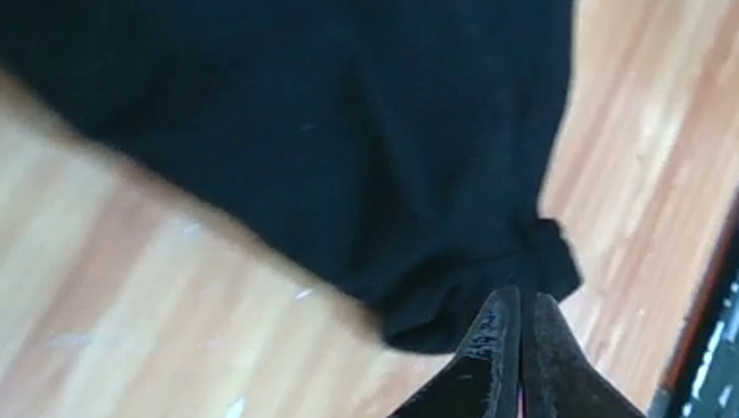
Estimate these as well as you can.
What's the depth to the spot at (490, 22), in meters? 0.270 m
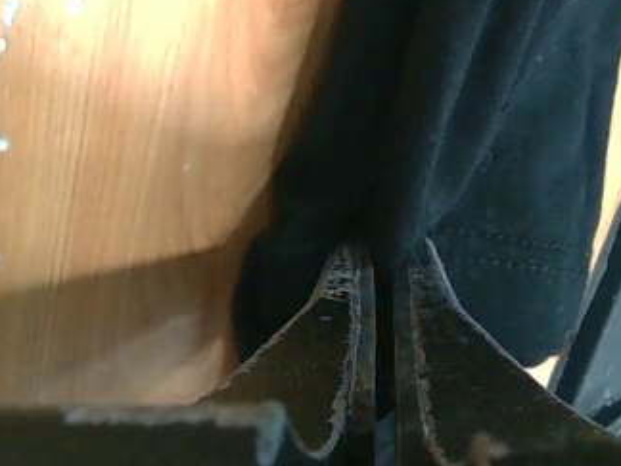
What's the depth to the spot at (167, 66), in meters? 0.109 m
